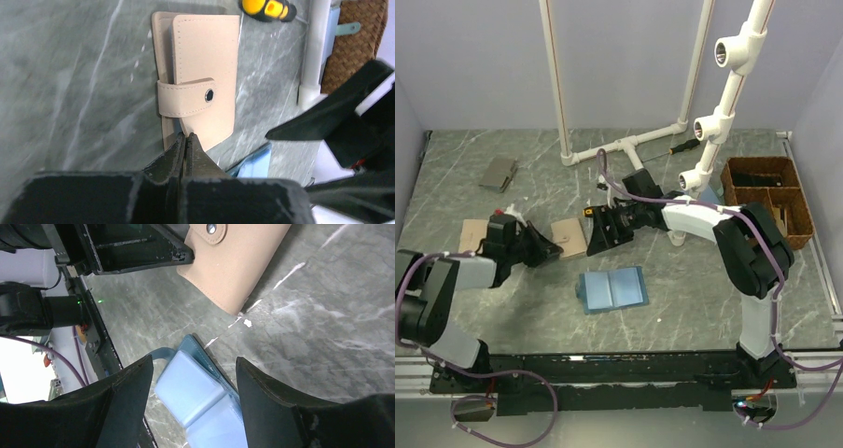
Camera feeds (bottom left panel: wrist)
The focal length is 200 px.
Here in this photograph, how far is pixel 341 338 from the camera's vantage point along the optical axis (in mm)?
132

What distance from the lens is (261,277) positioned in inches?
6.37

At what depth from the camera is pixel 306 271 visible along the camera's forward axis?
0.456 feet

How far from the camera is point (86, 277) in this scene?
0.414 m

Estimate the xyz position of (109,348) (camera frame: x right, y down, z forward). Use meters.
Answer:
(-0.177, 0.026, 0.387)

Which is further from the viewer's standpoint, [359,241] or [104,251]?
[104,251]

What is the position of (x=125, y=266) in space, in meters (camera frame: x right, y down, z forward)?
(-0.067, -0.060, 0.179)

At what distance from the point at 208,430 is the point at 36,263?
0.717 metres

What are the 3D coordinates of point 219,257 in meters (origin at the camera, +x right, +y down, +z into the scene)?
(0.014, -0.062, 0.162)

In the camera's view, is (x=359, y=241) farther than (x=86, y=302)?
No

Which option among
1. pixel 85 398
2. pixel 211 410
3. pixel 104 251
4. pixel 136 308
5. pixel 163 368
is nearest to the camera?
pixel 85 398

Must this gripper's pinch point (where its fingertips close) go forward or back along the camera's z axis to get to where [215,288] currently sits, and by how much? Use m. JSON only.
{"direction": "forward", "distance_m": 0.022}

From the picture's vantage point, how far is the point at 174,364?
0.216 metres

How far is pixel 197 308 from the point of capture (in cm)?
21.4

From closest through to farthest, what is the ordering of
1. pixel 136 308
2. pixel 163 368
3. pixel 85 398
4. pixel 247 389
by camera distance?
pixel 85 398, pixel 247 389, pixel 163 368, pixel 136 308

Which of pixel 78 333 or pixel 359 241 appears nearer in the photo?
pixel 359 241

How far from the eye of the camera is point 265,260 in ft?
0.478

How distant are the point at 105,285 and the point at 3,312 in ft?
0.513

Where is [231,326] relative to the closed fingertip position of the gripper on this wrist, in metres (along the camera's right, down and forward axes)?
(0.034, -0.026, 0.040)

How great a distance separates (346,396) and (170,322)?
0.609 feet

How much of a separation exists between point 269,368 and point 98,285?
1.128 ft

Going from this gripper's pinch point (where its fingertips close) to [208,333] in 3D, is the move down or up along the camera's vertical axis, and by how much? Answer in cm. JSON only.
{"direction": "up", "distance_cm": 2.0}

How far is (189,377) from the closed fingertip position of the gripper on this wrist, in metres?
0.069

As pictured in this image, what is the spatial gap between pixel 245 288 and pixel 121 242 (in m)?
0.110

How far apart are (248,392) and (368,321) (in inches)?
3.38

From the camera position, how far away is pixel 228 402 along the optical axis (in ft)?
0.636

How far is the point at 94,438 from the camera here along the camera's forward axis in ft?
0.227
